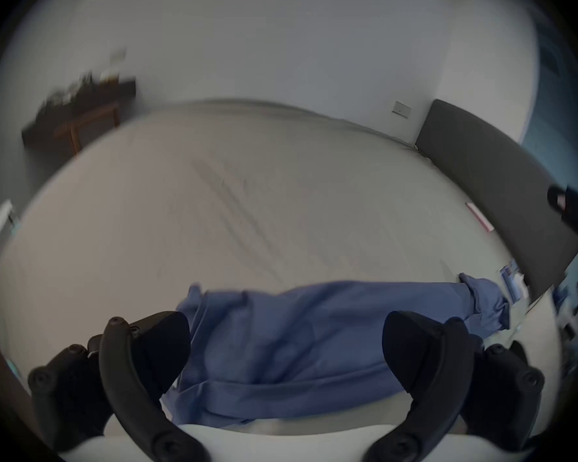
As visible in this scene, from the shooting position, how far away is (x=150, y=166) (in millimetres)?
322

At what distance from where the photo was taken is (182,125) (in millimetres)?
518

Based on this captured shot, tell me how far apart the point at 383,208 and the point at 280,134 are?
404 millimetres

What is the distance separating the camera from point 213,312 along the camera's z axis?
6.71 inches

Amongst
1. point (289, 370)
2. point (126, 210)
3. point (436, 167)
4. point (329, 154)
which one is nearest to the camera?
point (289, 370)

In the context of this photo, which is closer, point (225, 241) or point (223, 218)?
point (225, 241)

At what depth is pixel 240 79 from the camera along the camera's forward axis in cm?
88.1

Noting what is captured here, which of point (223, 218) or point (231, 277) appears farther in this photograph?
point (223, 218)

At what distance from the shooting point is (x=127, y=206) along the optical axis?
9.29 inches

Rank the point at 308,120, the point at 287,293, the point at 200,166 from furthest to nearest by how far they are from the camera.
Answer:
1. the point at 308,120
2. the point at 200,166
3. the point at 287,293

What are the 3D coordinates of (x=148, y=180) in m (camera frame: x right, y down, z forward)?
(-0.280, -0.099, 0.289)

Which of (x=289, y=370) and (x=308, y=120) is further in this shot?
(x=308, y=120)

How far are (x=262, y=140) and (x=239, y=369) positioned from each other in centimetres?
53.8

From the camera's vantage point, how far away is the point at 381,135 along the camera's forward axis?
37.93 inches

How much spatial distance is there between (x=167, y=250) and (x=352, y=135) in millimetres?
840

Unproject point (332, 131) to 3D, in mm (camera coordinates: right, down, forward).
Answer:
(193, -436, 722)

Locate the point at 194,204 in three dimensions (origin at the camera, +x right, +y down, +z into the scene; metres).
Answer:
(-0.152, -0.042, 0.271)

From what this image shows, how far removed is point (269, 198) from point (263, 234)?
84mm

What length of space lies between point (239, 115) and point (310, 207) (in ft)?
2.039

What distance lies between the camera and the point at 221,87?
902 mm

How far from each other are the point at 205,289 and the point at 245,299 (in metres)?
0.047

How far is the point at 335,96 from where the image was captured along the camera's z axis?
101.6 cm

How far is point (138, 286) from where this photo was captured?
0.164 metres
